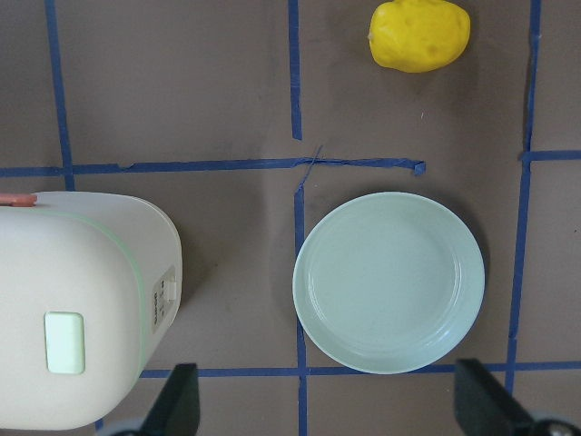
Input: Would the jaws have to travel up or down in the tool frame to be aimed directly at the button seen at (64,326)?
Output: down
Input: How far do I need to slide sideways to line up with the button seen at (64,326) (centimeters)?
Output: 16.6 cm to the left
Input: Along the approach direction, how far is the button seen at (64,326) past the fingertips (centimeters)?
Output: 12.0 cm
